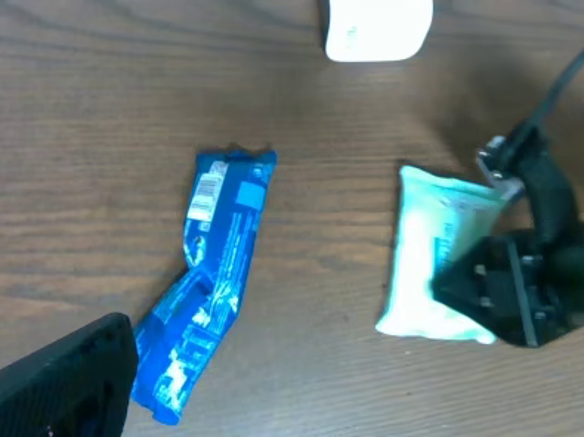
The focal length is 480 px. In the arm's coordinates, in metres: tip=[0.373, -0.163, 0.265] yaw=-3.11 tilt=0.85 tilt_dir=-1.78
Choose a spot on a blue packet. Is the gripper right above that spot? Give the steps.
Blue packet: at (182, 331)
Where the gripper would land: (261, 351)
Gap right in the image ≈ -0.053 m
Gap up in the image ≈ 0.012 m
Image right, in the arm's axes = (cos(yaw), sin(yaw)) = (cos(-3.11), sin(-3.11)) = (-1.000, -0.032)
Image up, in the arm's axes = (-sin(yaw), cos(yaw)) = (0.032, -1.000)
Move = gap right × image right + gap up × image up = -0.053 × (-1.000, -0.032) + 0.012 × (0.032, -1.000) = (0.053, -0.010) m
Goal = tip + move = (0.373, -0.163) + (0.053, -0.010) = (0.426, -0.173) m
Length of the move = √(0.053² + (-0.010)²) = 0.054 m
Lined up (within 0.02 m)? 0.054 ≥ 0.02, so no
